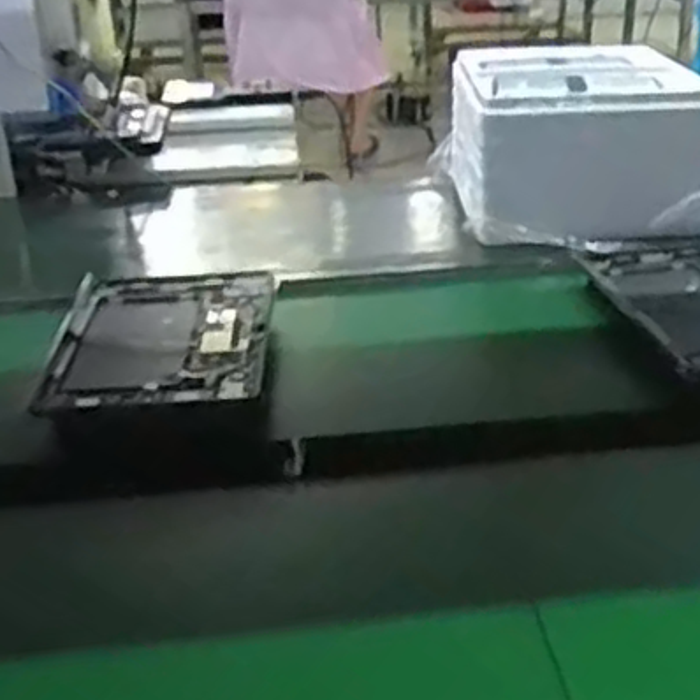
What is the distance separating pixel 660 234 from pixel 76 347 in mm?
572

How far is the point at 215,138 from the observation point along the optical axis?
5.554ft

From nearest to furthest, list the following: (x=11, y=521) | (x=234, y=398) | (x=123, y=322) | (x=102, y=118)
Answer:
(x=11, y=521) → (x=234, y=398) → (x=123, y=322) → (x=102, y=118)

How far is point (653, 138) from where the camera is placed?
1.035 m

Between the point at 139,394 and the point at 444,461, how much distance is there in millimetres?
229

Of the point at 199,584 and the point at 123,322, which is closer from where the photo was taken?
the point at 199,584

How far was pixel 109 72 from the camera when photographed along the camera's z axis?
4.543 ft

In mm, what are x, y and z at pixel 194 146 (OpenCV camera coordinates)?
(-232, -302, 1679)

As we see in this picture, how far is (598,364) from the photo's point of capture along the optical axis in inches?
36.33

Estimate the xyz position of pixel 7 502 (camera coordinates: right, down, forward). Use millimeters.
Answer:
(-228, 103, 731)

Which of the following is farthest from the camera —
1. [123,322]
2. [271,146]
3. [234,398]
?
[271,146]

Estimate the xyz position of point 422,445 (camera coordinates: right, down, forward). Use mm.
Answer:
(53, 70, 777)

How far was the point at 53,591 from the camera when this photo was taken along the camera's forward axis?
0.700 meters

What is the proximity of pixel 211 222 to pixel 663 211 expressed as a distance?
0.587m

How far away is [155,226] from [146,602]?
0.674 m

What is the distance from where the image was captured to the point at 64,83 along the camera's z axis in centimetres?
136.5

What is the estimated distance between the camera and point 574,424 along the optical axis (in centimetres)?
79.1

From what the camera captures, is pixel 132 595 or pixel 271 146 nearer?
pixel 132 595

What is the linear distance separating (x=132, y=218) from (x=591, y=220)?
540 millimetres

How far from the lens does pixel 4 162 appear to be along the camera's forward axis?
1.334m

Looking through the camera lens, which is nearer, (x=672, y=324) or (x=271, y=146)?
(x=672, y=324)

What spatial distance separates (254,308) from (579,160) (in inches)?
13.97

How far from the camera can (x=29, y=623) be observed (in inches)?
27.46
